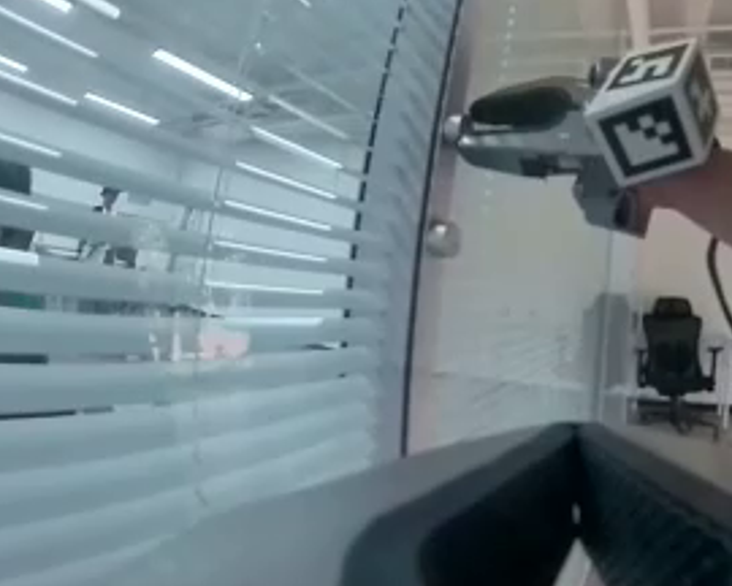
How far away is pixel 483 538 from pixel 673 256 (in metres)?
3.45

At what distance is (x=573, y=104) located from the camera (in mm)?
260

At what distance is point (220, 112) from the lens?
228 mm

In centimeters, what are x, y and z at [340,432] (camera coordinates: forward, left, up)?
(31.8, 2.2, -10.2)

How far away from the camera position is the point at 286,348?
0.923ft

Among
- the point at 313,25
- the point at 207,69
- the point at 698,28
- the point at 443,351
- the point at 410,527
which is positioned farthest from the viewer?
the point at 698,28

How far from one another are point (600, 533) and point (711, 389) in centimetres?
348.2

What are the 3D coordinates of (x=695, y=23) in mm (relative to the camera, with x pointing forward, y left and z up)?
(2144, -2544, 2269)

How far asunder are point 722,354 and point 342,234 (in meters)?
3.60

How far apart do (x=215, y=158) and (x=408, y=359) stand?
0.681 ft

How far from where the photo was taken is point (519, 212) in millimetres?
530

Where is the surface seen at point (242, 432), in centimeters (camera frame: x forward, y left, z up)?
(26.2, 7.6, -8.3)

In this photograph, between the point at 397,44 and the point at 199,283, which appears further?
the point at 397,44

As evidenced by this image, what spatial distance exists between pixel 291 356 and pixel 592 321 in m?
1.00

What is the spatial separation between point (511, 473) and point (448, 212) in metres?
0.30

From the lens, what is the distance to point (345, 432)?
32.2 cm

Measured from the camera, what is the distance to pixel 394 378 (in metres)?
0.35

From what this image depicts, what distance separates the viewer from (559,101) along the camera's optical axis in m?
0.27

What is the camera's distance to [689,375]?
95.38 inches

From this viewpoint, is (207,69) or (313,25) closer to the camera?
(207,69)

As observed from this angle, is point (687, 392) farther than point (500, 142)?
Yes

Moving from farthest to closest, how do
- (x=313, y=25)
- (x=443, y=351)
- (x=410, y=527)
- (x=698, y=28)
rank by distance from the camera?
(x=698, y=28), (x=443, y=351), (x=313, y=25), (x=410, y=527)

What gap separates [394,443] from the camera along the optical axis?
35.1 cm
